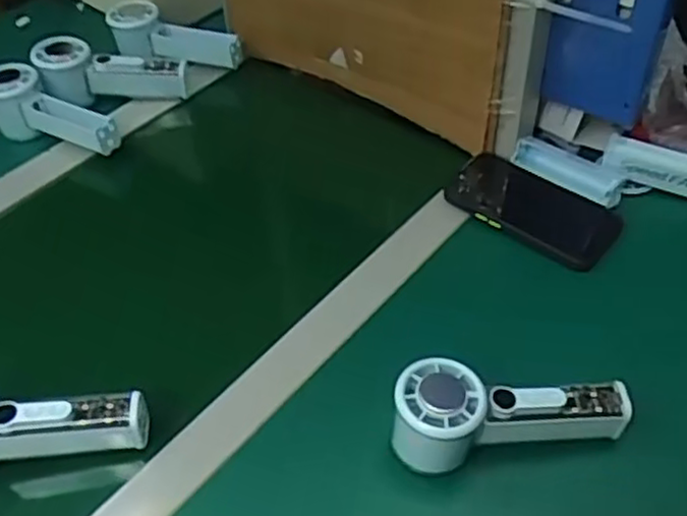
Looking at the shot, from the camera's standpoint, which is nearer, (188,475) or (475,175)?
(188,475)

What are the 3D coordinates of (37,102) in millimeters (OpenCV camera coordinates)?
(-300, -153, 725)

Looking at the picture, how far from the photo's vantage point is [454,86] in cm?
65.5

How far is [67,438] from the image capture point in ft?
1.58

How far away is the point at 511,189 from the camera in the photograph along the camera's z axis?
2.290 ft

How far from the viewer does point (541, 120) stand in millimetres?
678

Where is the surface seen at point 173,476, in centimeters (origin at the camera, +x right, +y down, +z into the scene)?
(-11.4, 14.7, 48.9)

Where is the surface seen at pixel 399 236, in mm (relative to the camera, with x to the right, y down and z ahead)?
(50, -19, 645)

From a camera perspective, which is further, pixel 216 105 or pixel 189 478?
pixel 216 105

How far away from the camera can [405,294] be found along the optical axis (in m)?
0.63

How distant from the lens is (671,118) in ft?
2.12

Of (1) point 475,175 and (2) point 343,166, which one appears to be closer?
(1) point 475,175

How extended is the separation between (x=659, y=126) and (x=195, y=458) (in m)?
0.49

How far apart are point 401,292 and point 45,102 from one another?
401 mm

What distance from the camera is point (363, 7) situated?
25.71 inches

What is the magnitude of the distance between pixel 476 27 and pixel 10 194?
0.47 m

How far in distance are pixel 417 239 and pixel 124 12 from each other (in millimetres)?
425

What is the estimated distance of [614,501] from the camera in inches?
26.24

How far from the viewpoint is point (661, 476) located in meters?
0.65

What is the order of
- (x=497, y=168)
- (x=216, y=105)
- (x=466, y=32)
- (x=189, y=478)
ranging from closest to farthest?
(x=189, y=478) → (x=466, y=32) → (x=497, y=168) → (x=216, y=105)

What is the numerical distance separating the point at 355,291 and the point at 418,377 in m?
0.16

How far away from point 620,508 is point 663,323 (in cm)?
17.9

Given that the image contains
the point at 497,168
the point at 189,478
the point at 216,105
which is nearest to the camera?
the point at 189,478
